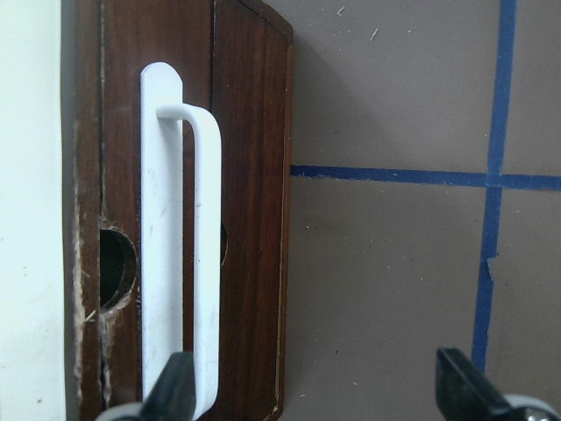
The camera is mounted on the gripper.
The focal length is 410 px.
Operator: Measured only along the gripper's pointing direction, how far away from the fingertips is the white bar handle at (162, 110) (centimeters)?
Robot: 4.9 centimetres
Operator: Need to align with the white bar handle: what's my horizontal and vertical correction (centimeters)?
Robot: 7.1 centimetres to the left, 10.3 centimetres up
